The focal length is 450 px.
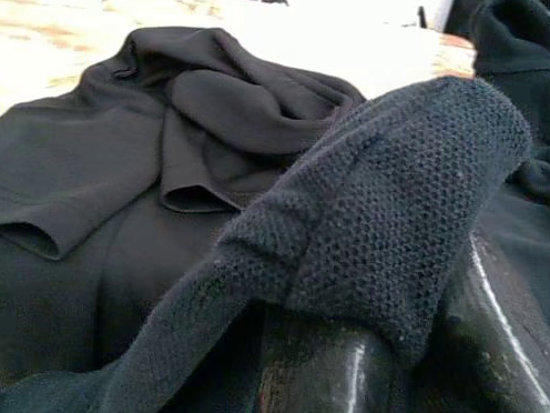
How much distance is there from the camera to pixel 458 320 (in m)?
0.057

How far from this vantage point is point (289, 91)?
10.37 inches

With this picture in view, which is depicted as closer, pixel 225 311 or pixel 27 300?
pixel 225 311

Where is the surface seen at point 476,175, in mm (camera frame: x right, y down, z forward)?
(27, -4, 59)

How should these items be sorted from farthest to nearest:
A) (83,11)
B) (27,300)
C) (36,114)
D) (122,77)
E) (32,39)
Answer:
(83,11) > (32,39) > (122,77) > (36,114) > (27,300)

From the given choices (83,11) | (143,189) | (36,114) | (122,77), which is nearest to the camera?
(143,189)

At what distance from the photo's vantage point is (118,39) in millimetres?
503

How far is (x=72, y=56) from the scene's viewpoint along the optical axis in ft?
1.396

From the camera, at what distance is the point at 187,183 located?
206 mm

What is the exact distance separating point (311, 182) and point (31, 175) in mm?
183

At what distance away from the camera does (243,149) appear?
0.237 metres

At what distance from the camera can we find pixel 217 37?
0.276 meters

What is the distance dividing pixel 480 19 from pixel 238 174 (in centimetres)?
24.3

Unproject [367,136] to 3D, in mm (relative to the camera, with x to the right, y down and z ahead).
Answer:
(13, -10, 60)

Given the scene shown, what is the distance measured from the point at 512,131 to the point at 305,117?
19.0 cm

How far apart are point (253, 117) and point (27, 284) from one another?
0.131m

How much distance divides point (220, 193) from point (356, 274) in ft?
0.546

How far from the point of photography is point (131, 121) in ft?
0.844

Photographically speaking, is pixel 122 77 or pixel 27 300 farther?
pixel 122 77

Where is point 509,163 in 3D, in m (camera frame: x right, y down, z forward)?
(0.035, -0.006, 0.063)

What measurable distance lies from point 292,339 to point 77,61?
0.428 m

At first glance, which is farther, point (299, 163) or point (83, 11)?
point (83, 11)

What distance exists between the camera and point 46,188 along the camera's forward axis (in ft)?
0.648
